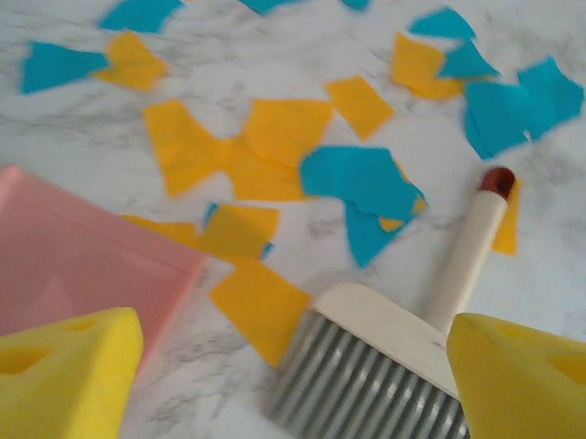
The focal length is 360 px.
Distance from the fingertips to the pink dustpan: 192 mm.
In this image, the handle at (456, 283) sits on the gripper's right.
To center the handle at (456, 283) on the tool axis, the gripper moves 115 mm to the right and 94 mm down.
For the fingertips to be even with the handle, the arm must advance 133 mm.
